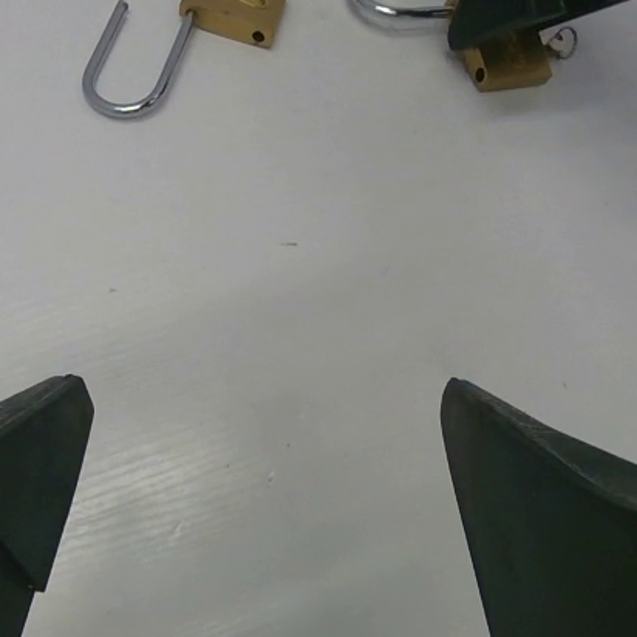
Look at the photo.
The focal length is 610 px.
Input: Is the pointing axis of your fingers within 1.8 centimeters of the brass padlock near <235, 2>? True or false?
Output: false
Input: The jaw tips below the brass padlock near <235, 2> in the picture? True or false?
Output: true
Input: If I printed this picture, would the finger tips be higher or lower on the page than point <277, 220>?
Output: lower
